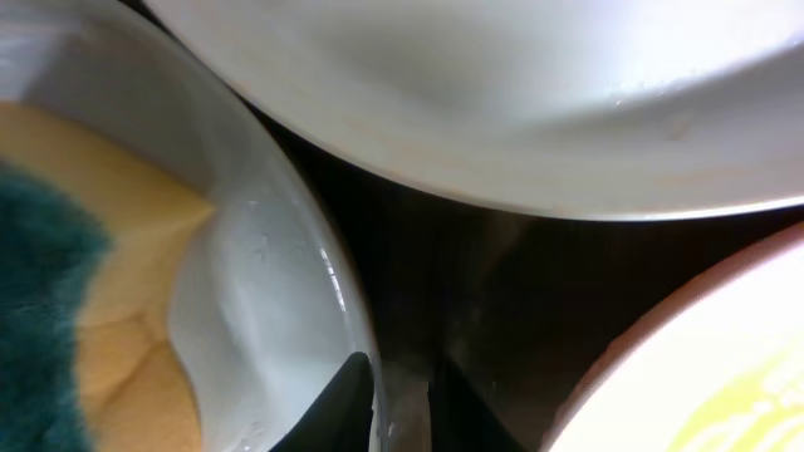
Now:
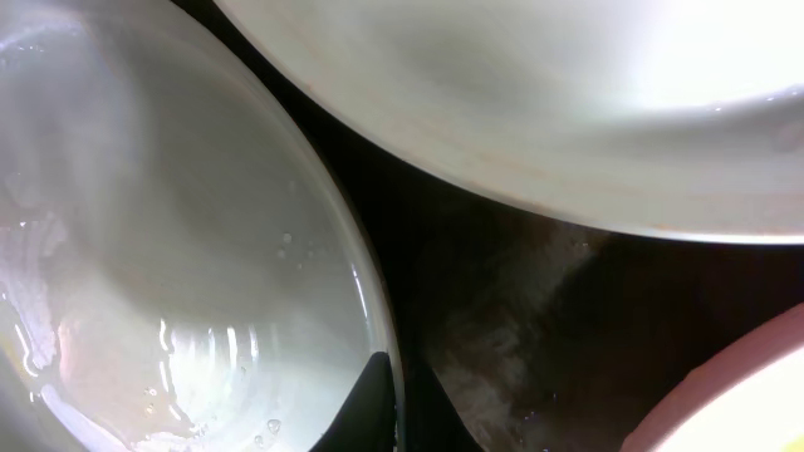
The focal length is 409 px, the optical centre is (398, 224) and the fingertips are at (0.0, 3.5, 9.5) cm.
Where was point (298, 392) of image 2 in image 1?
[280, 387]
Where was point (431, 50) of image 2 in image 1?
[377, 51]
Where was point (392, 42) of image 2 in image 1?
[336, 43]
